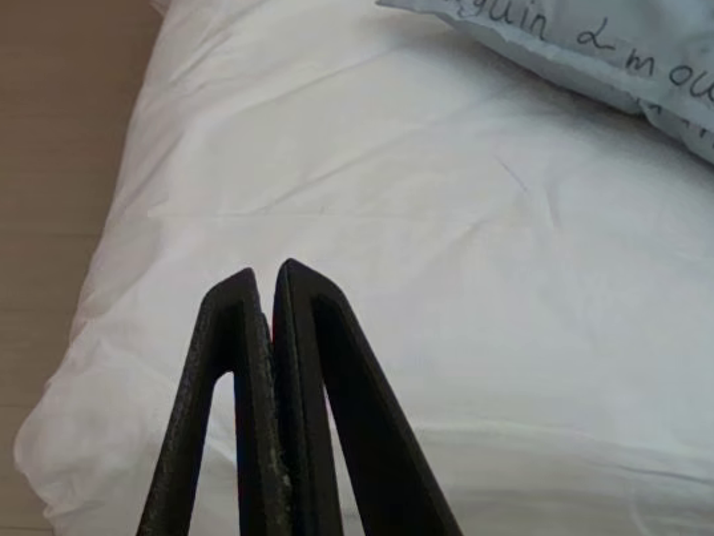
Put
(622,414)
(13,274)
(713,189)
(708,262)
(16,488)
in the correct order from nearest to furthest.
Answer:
(622,414)
(708,262)
(713,189)
(16,488)
(13,274)

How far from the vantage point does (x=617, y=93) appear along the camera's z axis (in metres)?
0.636

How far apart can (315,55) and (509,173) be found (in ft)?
0.679

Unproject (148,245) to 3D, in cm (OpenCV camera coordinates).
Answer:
(-13.2, -1.4, 53.0)

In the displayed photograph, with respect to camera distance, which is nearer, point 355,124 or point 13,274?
point 355,124

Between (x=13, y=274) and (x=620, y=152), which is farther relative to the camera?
(x=13, y=274)

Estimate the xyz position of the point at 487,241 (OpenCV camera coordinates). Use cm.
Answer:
(7.6, -1.5, 55.2)

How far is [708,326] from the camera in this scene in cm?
51.9

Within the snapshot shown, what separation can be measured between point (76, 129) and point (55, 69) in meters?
0.279

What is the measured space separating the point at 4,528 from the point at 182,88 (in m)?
0.620

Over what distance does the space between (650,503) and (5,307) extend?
1072mm

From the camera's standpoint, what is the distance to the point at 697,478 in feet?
1.551

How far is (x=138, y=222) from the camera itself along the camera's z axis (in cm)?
55.6

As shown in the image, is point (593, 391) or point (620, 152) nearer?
point (593, 391)

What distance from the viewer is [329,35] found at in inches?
29.67

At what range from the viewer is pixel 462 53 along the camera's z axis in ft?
2.443

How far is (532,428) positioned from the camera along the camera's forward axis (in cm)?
46.9

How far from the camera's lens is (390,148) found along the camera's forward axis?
2.036ft

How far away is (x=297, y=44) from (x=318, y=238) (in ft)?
0.848

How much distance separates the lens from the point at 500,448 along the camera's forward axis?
46.6cm

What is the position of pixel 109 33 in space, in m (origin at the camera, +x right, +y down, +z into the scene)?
(-0.601, -0.568, 2.053)

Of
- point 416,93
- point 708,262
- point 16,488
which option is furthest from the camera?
point 16,488

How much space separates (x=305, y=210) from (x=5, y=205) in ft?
3.641
